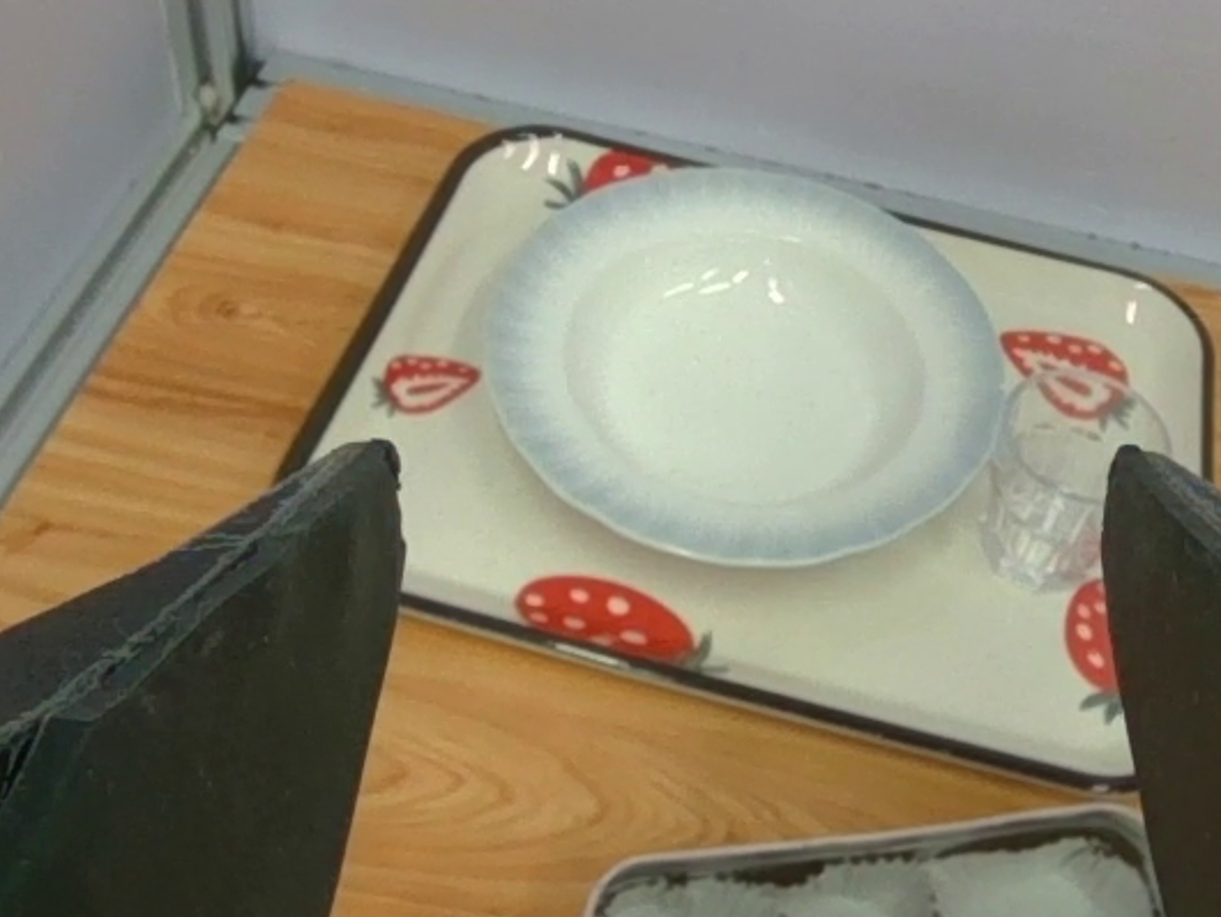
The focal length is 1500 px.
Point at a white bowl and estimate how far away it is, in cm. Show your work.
Pixel: (742, 355)
Opposite edges: (486, 331), (999, 405)
Apparent size = √((999 - 486)² + (405 - 331)²) = 518 px
Actual size ≈ 20.7 cm
Depth = focal length × actual size / apparent size = 1500 × 20.7 / 518 = 59.9 cm
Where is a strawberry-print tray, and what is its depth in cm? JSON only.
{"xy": [885, 643], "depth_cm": 56.0}
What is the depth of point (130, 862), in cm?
8.5
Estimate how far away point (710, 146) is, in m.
0.754
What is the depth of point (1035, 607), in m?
0.579
